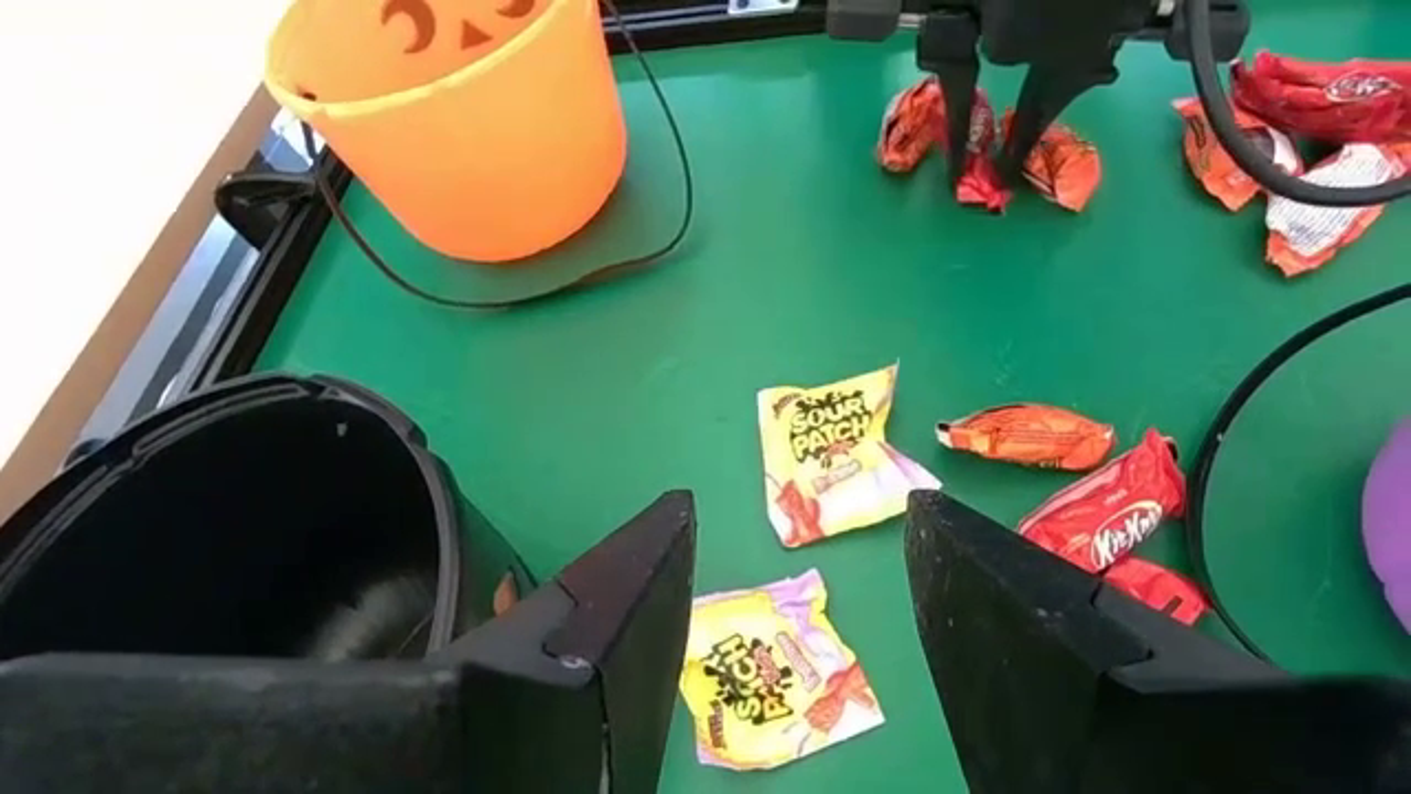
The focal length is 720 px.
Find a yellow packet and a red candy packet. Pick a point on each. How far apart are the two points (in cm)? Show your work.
Yellow packet: at (777, 691), depth ≈ 27.0 cm
Red candy packet: at (1339, 102), depth ≈ 34.2 cm
Offset in the image plane ≈ 37.8 cm
Depth offset = 34.2 − 27.0 = 7.2 cm
Total distance = √(offset in the image plane² + depth offset²) = √(37.8² + 7.2²) = 38.5 cm
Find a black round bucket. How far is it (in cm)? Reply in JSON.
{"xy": [261, 530], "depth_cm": 28.5}
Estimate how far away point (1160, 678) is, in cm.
5.6
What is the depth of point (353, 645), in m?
0.317
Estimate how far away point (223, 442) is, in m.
0.253
